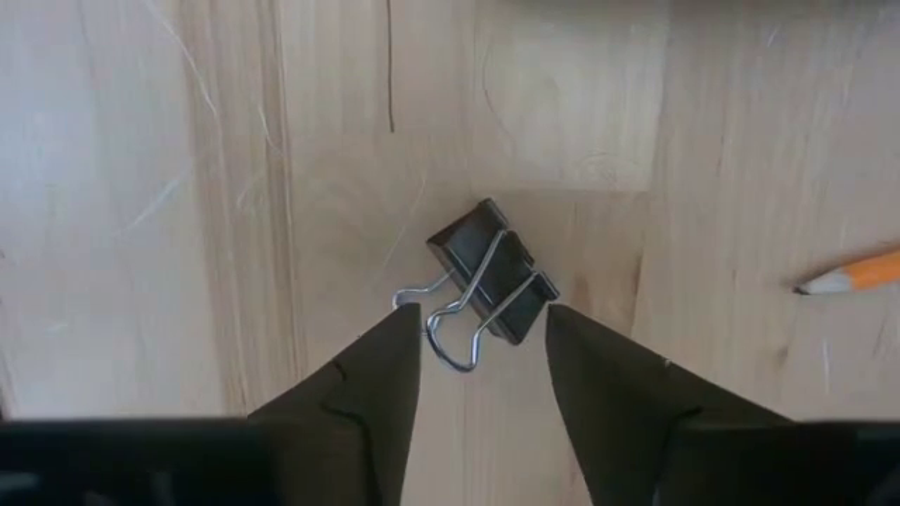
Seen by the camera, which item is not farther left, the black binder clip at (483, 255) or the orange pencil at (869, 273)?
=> the orange pencil
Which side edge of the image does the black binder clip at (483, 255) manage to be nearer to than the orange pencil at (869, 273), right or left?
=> left
